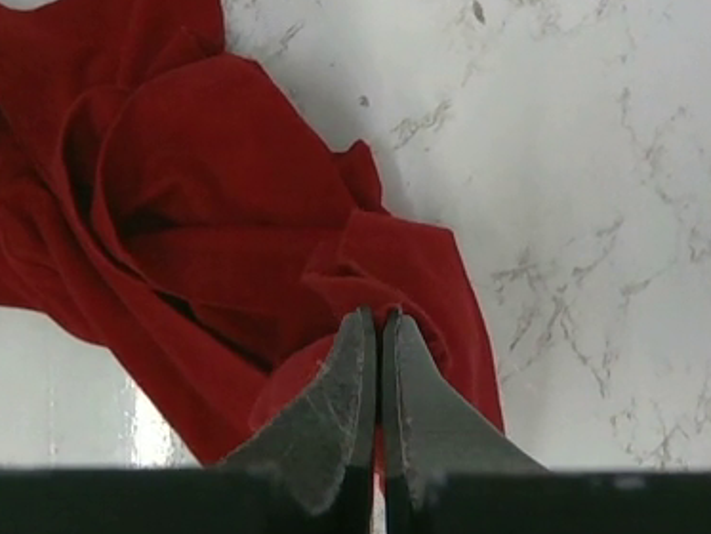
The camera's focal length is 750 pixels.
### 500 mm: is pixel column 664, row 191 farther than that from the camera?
no

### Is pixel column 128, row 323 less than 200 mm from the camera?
no

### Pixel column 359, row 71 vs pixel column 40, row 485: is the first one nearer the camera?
no

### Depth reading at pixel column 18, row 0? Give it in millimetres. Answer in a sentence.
The camera sees pixel column 18, row 0 at a depth of 414 mm.

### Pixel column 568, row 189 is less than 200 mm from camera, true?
no

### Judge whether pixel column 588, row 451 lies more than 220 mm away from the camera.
yes

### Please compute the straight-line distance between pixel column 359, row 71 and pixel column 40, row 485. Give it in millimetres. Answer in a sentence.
distance from pixel column 359, row 71 to pixel column 40, row 485 is roughly 384 mm

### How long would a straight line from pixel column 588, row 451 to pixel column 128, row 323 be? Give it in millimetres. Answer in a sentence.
The vector from pixel column 588, row 451 to pixel column 128, row 323 has a length of 238 mm.

